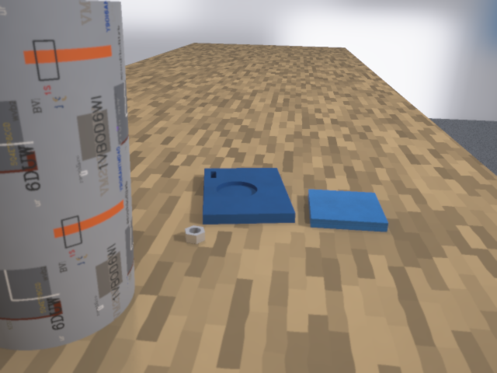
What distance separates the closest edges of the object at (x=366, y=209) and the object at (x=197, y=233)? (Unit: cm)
8 centimetres

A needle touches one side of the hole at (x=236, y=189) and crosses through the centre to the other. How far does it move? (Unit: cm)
3 centimetres

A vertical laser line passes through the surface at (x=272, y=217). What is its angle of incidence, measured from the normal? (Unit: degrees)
89 degrees

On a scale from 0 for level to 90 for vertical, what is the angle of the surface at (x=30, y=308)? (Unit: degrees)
87 degrees

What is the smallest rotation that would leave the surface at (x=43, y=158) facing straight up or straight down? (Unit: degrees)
88 degrees

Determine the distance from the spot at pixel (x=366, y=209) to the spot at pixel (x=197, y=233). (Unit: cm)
13 centimetres

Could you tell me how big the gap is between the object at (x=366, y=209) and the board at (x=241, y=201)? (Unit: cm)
1 centimetre

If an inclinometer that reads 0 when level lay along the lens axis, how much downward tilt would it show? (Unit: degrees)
23 degrees

